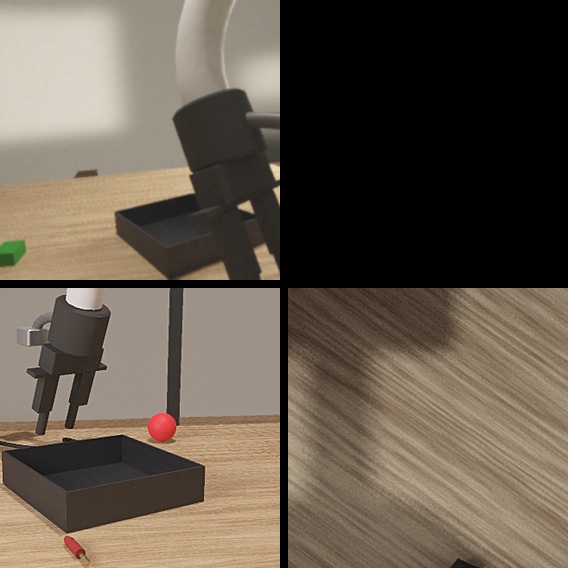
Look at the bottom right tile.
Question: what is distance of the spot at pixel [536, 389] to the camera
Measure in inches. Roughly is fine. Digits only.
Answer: 6

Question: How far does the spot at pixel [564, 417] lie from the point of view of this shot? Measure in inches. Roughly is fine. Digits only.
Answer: 6

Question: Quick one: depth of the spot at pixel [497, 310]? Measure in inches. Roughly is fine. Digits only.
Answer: 6

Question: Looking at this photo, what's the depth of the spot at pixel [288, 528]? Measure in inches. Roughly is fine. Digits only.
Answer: 5

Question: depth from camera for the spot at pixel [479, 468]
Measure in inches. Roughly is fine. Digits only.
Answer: 6

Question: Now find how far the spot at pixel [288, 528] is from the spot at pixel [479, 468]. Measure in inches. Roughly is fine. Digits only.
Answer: 2

